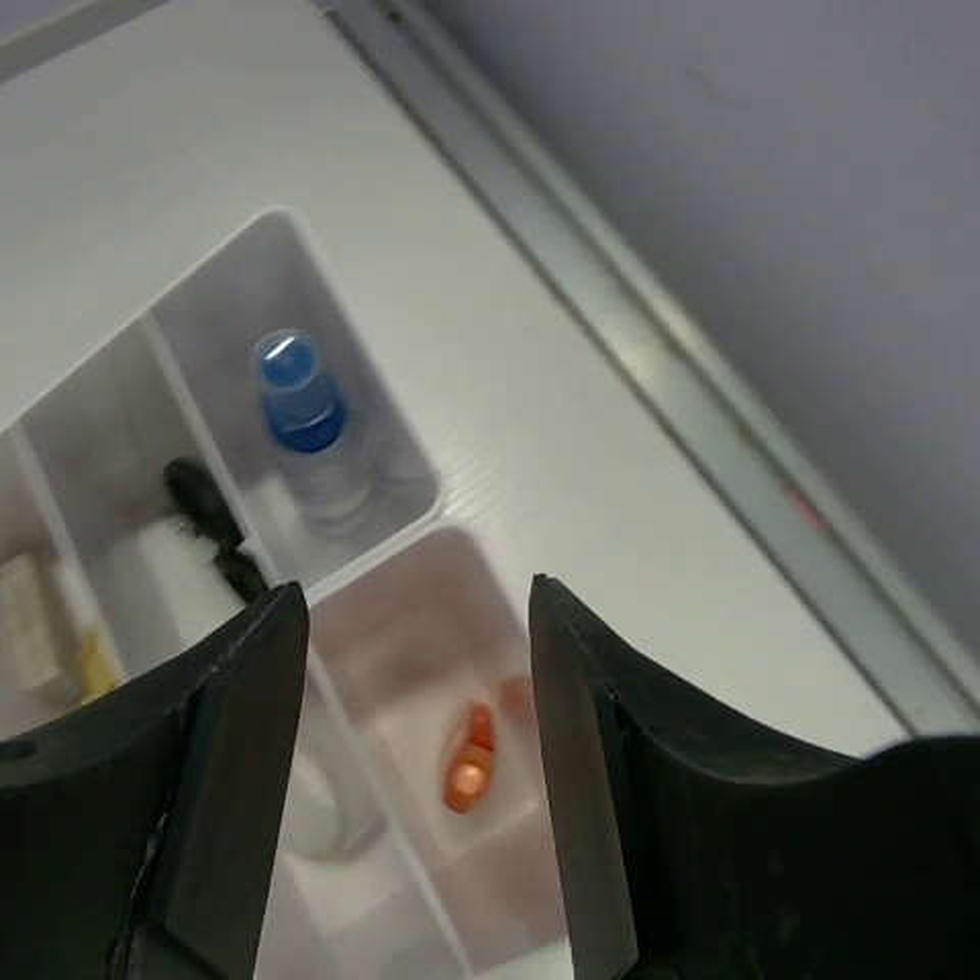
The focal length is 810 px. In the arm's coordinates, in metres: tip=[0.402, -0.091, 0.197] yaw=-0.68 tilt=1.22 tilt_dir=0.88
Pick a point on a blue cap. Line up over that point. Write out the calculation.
Blue cap: at (301, 409)
Spot straight below the gripper: (424, 695)
Offset right in the picture: about -0.031 m
Offset up in the picture: about 0.062 m
Picture right, in the arm's axes = (cos(yaw), sin(yaw)) = (cos(-0.68), sin(-0.68)) = (0.778, -0.629)
Picture up, in the arm's axes = (-sin(yaw), cos(yaw)) = (0.629, 0.778)
Move = offset right * picture right + offset up * picture up = -0.031 * (0.778, -0.629) + 0.062 * (0.629, 0.778) = (0.015, 0.068) m
Goal = tip + move = (0.402, -0.091) + (0.015, 0.068) = (0.417, -0.023) m
Length of the move = sqrt(0.015^2 + 0.068^2) = 0.070 m
Already lined up (within 0.02 m)? 0.070 >= 0.02, so no
